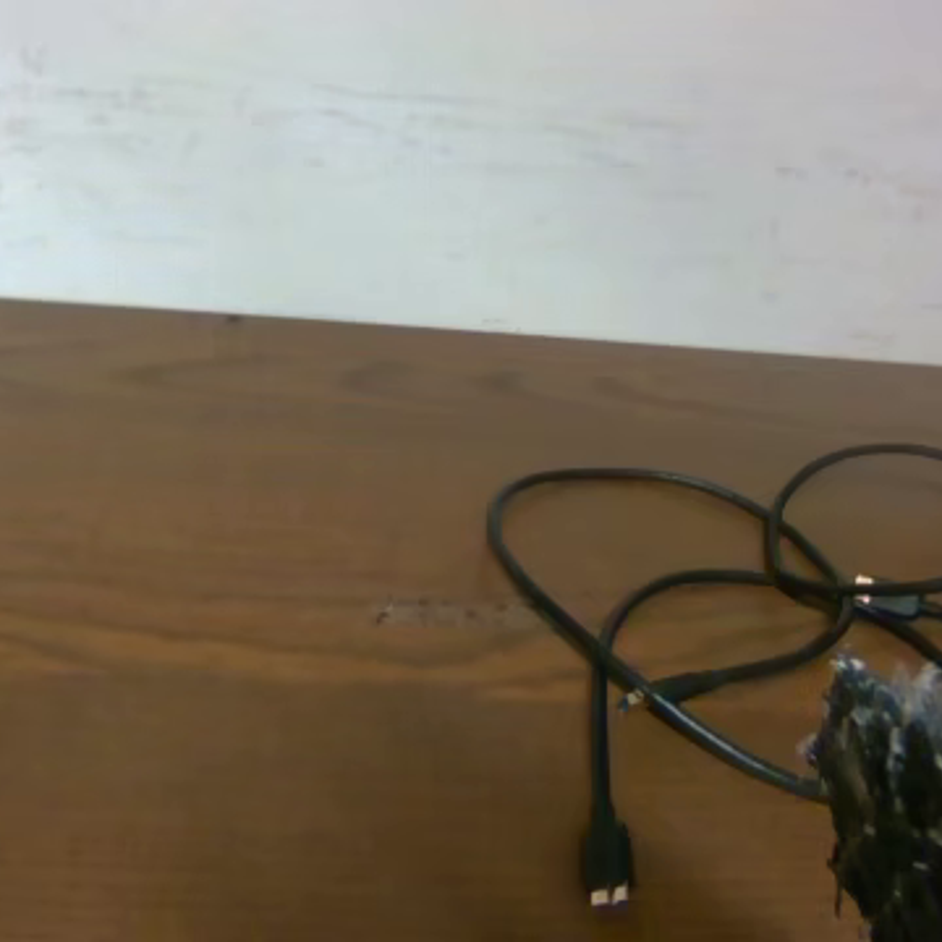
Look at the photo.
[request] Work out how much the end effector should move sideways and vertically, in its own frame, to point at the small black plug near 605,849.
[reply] 2.9 inches to the right, 6.0 inches down
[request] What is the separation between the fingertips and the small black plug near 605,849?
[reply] 8.2 inches
